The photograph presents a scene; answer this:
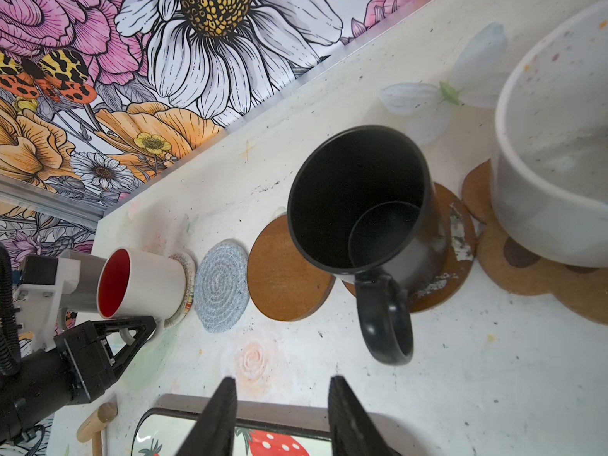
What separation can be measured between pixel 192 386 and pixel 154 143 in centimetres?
41.2

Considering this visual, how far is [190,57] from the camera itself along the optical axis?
357mm

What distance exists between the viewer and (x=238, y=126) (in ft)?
1.47

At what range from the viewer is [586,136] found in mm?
176

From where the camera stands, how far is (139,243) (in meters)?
0.48

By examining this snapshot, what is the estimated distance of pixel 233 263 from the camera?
1.051 ft

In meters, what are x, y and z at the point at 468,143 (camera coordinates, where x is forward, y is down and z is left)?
(0.231, -0.064, -0.134)

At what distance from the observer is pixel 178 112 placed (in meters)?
0.43

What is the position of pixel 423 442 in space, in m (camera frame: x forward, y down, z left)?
(0.182, 0.140, -0.082)

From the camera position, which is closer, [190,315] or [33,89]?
[190,315]

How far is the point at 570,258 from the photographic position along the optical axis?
0.14m

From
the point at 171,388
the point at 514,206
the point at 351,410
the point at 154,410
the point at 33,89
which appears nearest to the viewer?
the point at 351,410

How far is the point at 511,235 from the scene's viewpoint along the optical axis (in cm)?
16.9

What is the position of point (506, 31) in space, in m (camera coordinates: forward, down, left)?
(0.246, -0.155, -0.169)

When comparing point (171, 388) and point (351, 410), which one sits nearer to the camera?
point (351, 410)

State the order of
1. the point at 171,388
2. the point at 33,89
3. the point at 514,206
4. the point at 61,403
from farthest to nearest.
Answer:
the point at 33,89, the point at 171,388, the point at 61,403, the point at 514,206

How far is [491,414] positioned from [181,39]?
0.47 metres

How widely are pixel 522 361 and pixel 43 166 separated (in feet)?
2.62

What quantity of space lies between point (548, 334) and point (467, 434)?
3.06 inches

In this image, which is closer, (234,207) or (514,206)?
(514,206)

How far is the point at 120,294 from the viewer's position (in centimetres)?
33.0

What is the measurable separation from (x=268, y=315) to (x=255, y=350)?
4.3 centimetres

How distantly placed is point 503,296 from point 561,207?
9.9cm
